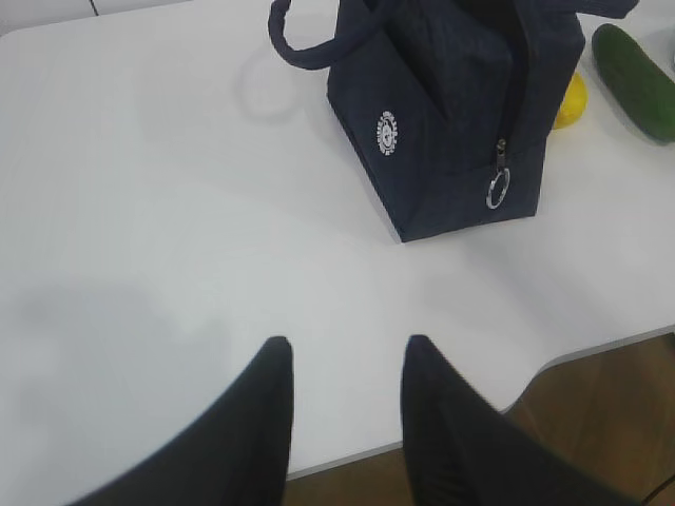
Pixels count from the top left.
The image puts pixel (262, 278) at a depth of 431 mm.
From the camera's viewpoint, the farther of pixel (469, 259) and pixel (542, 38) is pixel (469, 259).
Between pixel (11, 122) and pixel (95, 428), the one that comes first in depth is pixel (95, 428).
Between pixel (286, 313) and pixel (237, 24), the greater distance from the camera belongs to pixel (237, 24).
